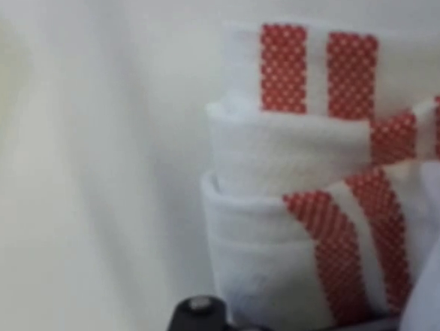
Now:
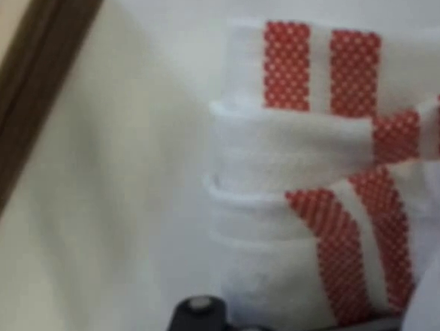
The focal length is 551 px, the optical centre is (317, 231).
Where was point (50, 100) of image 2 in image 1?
out of view
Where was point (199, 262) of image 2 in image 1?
[41, 201]
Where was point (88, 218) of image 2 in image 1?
out of view
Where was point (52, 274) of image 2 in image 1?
out of view
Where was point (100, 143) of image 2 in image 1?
out of view
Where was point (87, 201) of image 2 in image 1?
out of view
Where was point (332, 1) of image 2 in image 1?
out of view
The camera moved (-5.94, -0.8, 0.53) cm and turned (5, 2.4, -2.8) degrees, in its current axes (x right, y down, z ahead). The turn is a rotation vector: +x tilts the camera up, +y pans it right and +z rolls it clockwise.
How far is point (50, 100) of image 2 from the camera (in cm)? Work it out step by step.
In image 1: out of view, so can't triangulate
Depth by eye ≈ 16.6 cm
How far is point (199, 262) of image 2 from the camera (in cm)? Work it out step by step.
In image 1: (41, 201)
Lens distortion: small
With the camera's turn undone = (41, 201) rotated by (-5, -2.4, 2.8) degrees = (13, 235)
Shift in x = 13 - 199 = -186 px
Pixels from centre = 13 - 317 = -304 px
Depth = (focal length × move right - pixels from centre × move ahead) / shift = (551 × (-5.94) - (-304) × 0.53) / (-186) = (-3272.94 - (-161.12)) / (-186) = -3111.82 / (-186) = 16.7 cm
